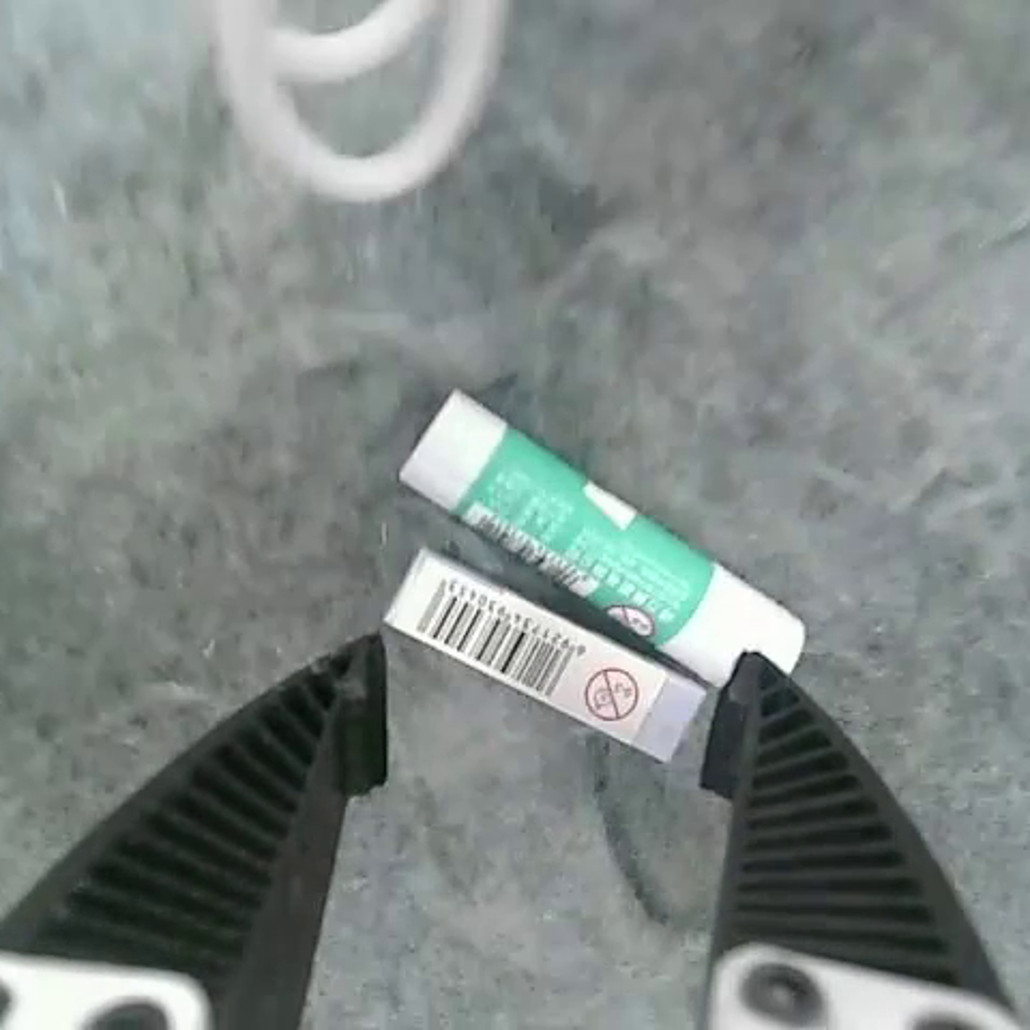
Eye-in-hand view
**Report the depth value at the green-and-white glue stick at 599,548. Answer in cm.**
The depth is 17.5 cm.

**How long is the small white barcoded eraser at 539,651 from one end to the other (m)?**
Somewhere around 0.059 m.

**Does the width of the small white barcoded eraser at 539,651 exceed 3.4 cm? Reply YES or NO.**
NO.

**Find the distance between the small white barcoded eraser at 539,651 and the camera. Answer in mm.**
The camera is 176 mm from the small white barcoded eraser at 539,651.

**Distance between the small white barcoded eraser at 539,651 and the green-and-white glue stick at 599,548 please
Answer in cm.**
Around 2.2 cm.

